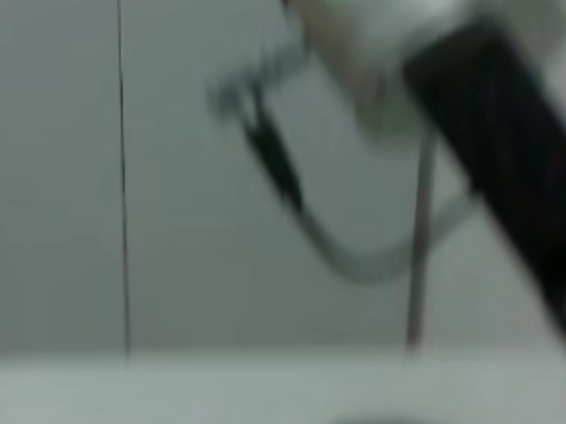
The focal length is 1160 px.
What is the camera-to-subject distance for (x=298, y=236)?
1606 millimetres

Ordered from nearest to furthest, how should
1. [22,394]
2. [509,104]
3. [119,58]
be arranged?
[509,104]
[22,394]
[119,58]

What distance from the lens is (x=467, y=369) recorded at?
0.691 meters

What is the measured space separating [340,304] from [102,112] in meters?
0.429

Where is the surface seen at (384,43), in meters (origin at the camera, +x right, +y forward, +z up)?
(0.021, 0.250, 0.036)

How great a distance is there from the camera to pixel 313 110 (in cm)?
152.8

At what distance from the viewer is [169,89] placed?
5.000 ft

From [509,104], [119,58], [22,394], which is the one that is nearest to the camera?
[509,104]

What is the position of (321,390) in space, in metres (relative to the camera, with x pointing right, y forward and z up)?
(0.022, 0.657, -0.101)

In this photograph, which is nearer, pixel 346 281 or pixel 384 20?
pixel 384 20

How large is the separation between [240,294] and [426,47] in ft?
4.554

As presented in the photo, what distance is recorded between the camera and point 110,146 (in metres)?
1.537

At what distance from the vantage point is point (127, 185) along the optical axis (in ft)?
5.108

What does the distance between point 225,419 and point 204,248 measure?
3.215 ft

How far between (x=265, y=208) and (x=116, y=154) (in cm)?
21.7

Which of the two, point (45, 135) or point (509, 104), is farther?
point (45, 135)

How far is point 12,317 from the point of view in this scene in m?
1.590

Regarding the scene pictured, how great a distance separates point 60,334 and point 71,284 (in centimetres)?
7.7

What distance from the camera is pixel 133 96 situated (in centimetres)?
152.0

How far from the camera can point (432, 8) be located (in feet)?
0.810

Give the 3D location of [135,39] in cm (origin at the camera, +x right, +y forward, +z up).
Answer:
(-19.1, 149.8, 22.3)

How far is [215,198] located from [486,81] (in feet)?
4.397
